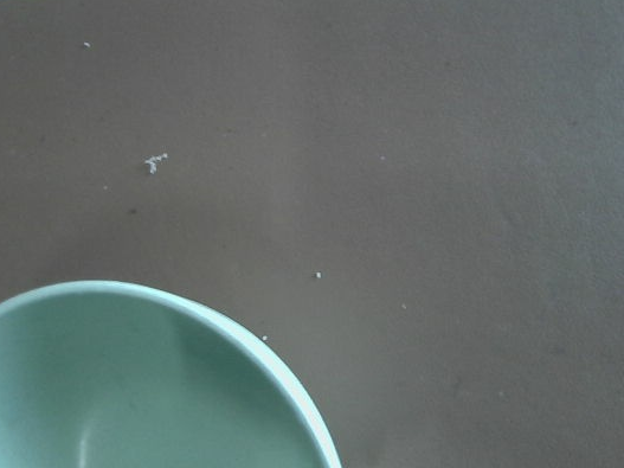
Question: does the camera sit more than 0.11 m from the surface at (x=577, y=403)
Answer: yes

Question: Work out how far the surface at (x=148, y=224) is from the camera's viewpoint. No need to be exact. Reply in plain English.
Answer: I'd say 0.21 m.

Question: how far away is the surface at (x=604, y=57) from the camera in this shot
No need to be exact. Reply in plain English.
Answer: Estimated at 0.18 m.

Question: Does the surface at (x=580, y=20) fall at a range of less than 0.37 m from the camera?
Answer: yes

